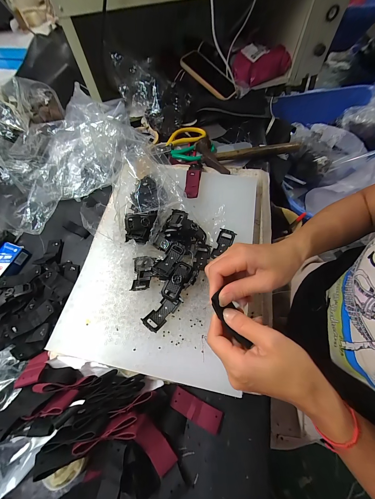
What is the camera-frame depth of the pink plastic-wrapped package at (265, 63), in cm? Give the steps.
Opposite edges: (232, 65), (291, 65)
Physical size across the line of sight ≈ 16.7 cm
Apparent size = 291 − 232 = 59 px
Focal length ≈ 210 px
Distance from the camera = focal length × physical size / apparent size = 210 × 16.7 / 59 = 59.4 cm
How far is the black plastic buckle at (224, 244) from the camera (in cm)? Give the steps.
Opposite edges: (225, 229), (214, 258)
Physical size across the line of sight ≈ 5.1 cm
Apparent size = √((225 − 214)² + (258 − 229)²) = 31 px
Distance from the camera = focal length × physical size / apparent size = 210 × 5.1 / 31 = 34.5 cm
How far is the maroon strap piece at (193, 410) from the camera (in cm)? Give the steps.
Opposite edges: (172, 396), (220, 425)
Physical size across the line of sight ≈ 7.4 cm
Apparent size = √((220 − 172)² + (425 − 396)²) = 56 px
Distance from the camera = focal length × physical size / apparent size = 210 × 7.4 / 56 = 27.8 cm
